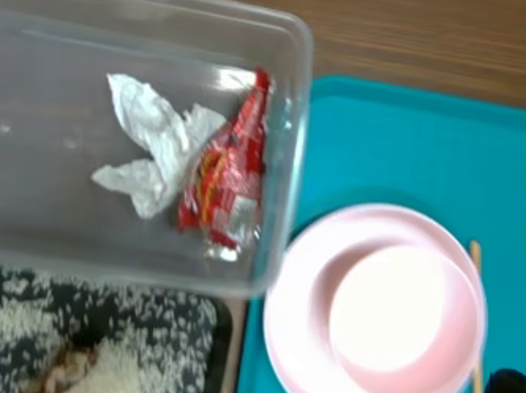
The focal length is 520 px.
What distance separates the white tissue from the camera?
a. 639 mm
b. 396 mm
b. 396 mm
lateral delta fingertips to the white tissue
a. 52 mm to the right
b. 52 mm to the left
b. 52 mm to the left
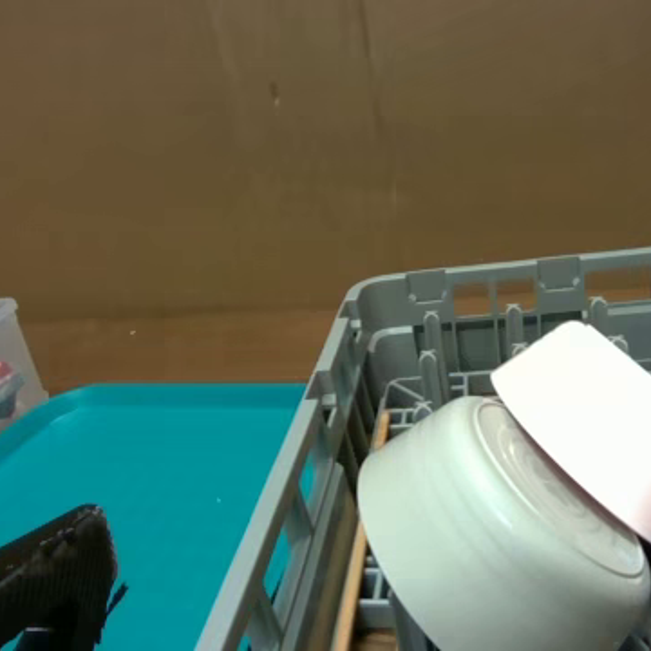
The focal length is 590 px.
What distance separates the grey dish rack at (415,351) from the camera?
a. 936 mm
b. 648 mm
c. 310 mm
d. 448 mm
d. 448 mm
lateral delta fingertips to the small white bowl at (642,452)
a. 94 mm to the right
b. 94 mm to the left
a. 94 mm to the right
